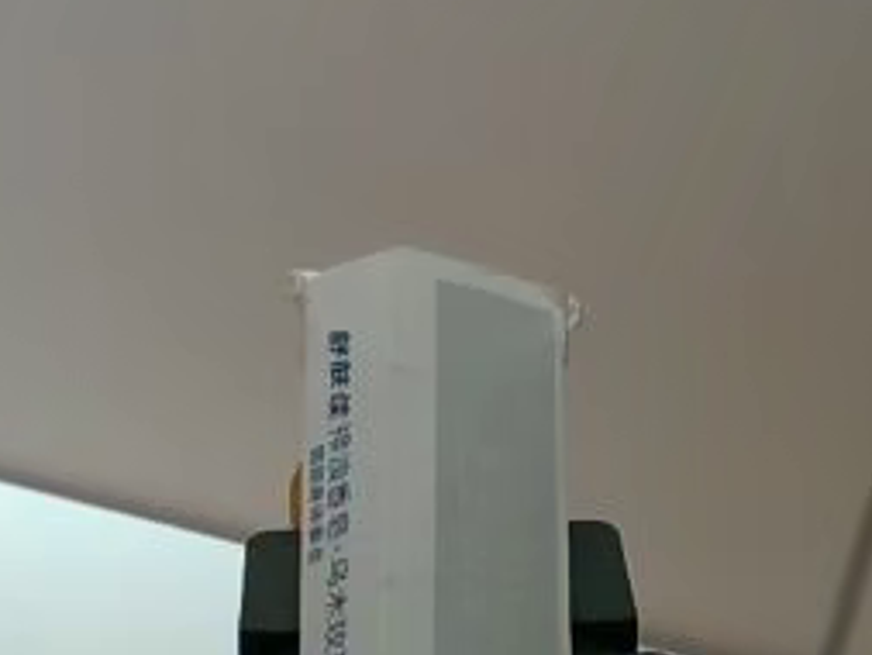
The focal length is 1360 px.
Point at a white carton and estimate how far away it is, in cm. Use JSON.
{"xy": [439, 546], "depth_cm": 15.0}
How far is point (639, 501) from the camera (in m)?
0.55
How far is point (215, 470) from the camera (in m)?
0.63
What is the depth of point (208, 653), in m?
0.58
